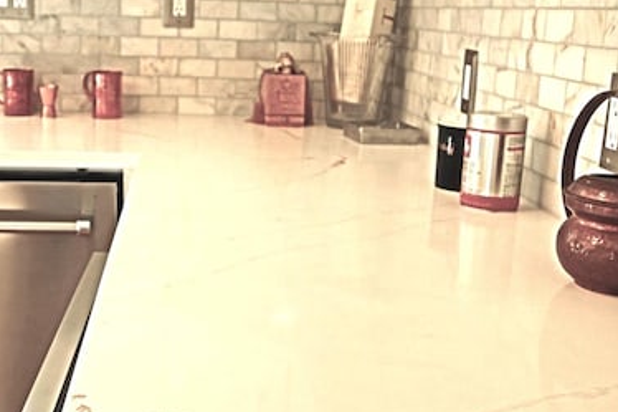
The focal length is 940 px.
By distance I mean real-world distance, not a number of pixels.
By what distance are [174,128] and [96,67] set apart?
394mm

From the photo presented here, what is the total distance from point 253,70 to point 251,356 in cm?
198

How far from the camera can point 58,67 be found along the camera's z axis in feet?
8.98

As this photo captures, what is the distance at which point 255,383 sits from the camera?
0.86 metres

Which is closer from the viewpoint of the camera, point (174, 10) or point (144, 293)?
point (144, 293)

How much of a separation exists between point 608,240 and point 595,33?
47 centimetres

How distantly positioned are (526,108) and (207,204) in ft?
2.10

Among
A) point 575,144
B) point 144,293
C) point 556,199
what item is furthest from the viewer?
point 556,199

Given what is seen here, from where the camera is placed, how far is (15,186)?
2.05m

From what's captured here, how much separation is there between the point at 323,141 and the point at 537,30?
791 millimetres

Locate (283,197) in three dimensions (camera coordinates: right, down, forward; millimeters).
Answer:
(-47, -15, 1693)

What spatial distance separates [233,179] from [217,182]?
0.05m

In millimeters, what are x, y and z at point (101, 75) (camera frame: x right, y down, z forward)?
(-583, -367, 2618)

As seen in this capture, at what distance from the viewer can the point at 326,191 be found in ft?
5.80

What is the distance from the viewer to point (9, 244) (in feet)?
6.75

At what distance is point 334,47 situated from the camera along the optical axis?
8.40 ft

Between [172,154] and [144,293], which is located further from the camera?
[172,154]

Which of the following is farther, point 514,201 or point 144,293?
point 514,201

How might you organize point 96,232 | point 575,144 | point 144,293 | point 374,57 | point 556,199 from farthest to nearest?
point 374,57 > point 96,232 > point 556,199 > point 575,144 > point 144,293

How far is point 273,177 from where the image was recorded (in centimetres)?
188

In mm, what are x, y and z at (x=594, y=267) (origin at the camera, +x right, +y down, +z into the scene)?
(353, 76, 1177)

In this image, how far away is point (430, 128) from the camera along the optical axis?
2408mm

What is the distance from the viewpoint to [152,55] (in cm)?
277
